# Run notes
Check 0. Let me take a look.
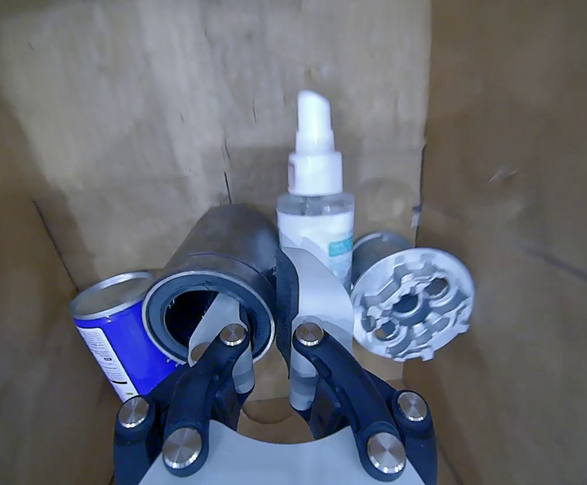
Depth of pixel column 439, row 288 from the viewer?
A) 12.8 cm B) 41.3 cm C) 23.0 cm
A) 12.8 cm
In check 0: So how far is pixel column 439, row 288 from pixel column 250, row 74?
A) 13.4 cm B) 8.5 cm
A) 13.4 cm
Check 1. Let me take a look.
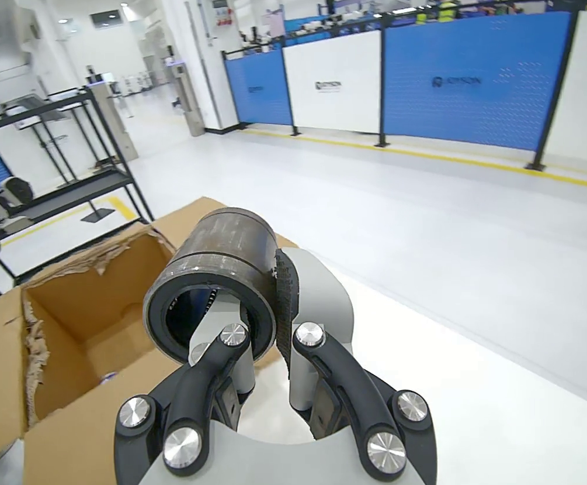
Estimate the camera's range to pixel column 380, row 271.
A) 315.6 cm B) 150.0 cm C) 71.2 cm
B) 150.0 cm
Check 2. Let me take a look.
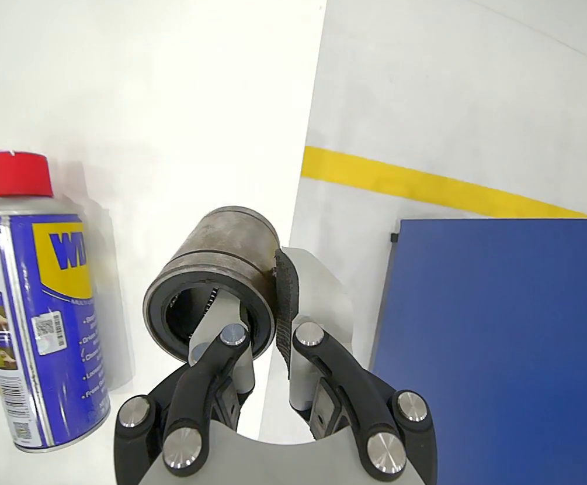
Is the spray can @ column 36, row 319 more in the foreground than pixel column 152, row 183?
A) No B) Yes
B) Yes
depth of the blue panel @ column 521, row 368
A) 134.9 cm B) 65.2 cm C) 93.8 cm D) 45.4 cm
D) 45.4 cm
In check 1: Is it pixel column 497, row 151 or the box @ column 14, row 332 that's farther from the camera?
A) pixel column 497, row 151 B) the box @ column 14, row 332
A) pixel column 497, row 151
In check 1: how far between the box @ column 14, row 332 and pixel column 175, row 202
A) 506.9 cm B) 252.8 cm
B) 252.8 cm
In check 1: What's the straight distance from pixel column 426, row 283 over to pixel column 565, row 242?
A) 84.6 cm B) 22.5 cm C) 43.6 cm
A) 84.6 cm
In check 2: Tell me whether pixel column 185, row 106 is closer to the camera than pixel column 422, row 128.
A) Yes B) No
A) Yes
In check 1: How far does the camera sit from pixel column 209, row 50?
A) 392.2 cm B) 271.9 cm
A) 392.2 cm
